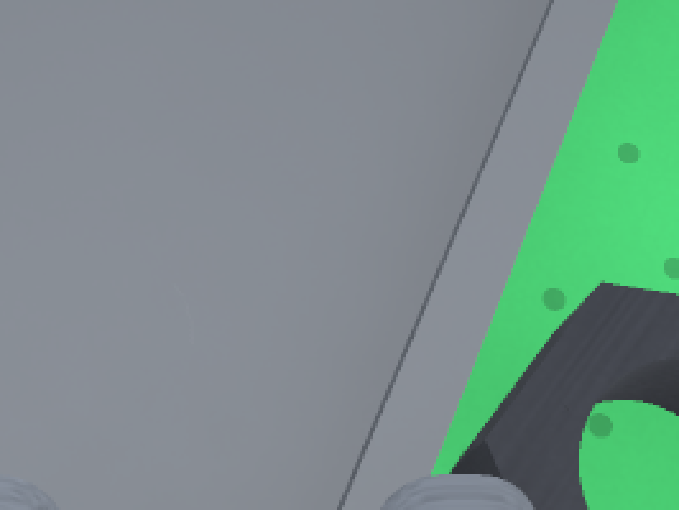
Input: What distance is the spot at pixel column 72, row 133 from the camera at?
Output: Approx. 0.132 m.
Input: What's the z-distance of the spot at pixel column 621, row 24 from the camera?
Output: Approx. 0.147 m.
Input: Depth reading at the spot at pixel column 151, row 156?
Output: Approx. 0.132 m.
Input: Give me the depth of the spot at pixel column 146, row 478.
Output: Approx. 0.121 m.
